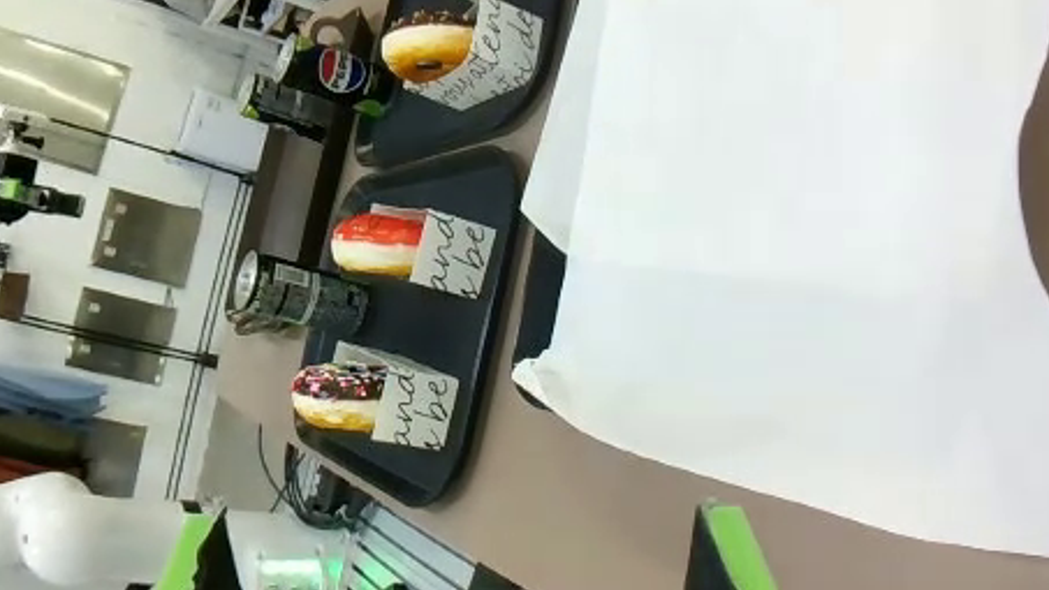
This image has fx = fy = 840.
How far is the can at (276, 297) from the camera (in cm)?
75.7
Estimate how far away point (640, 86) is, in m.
0.449
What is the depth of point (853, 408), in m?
0.298
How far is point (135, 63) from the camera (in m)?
3.874
